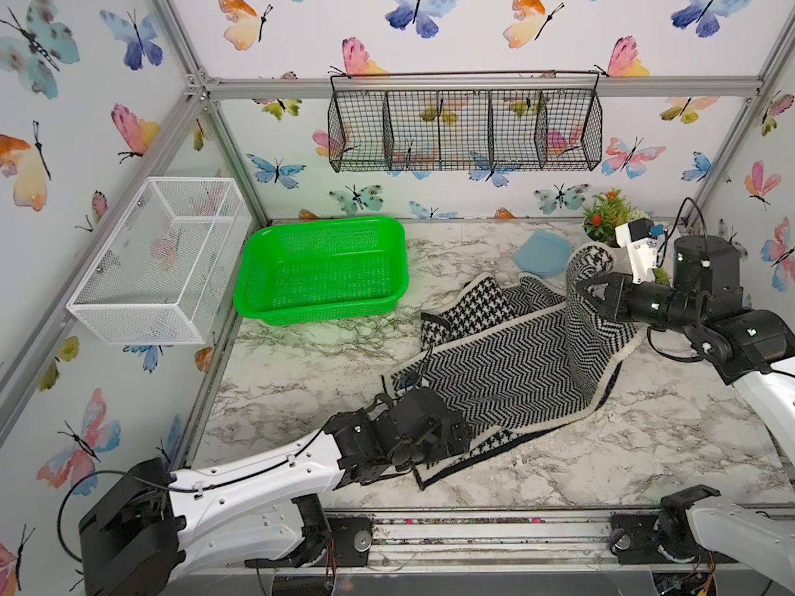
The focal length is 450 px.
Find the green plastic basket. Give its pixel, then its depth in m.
(295, 272), 1.123 m
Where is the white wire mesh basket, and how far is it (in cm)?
(170, 252), 77.9 cm
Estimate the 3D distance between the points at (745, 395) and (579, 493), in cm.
43.4
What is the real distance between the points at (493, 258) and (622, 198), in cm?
34.2
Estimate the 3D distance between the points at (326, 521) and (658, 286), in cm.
58.9
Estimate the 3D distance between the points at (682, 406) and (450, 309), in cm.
52.1
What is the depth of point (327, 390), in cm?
93.0
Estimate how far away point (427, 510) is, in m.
0.803
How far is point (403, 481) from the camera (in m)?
0.819
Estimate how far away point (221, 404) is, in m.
0.910
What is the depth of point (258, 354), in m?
0.981
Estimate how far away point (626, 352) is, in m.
0.675
